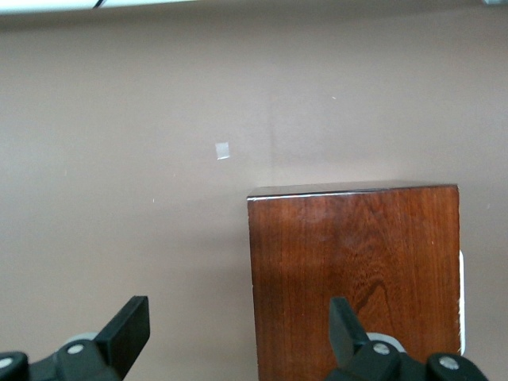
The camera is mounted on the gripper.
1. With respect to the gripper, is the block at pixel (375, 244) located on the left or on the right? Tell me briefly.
With the gripper as reference, the block at pixel (375, 244) sits to the right.
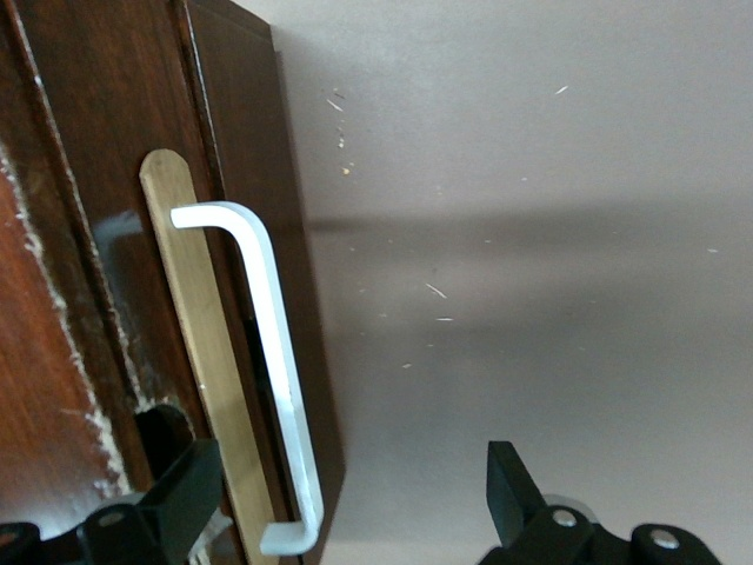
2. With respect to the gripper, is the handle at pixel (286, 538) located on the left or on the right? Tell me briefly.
With the gripper as reference, the handle at pixel (286, 538) sits to the left.
